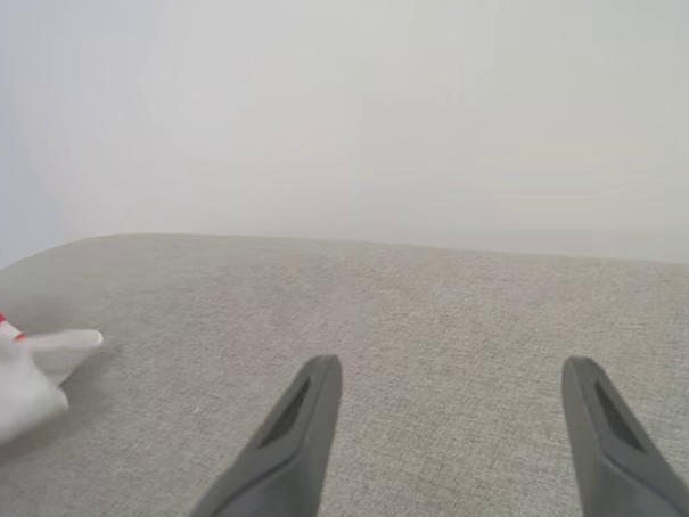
the pale wall near x=446, y=37 compared to pixel x=121, y=144, nearer - The pale wall near x=446, y=37.
distance from the pale wall near x=446, y=37 to pixel x=571, y=218 - 7.4 inches.
farther from viewpoint pixel x=640, y=26 vs pixel x=303, y=492 - Pixel x=640, y=26.
more distant of pixel x=595, y=336 / pixel x=616, y=193 - Pixel x=616, y=193.
camera depth of pixel x=170, y=92 - 24.6 inches.
sensor-to-pixel x=571, y=218 distance - 18.8 inches.
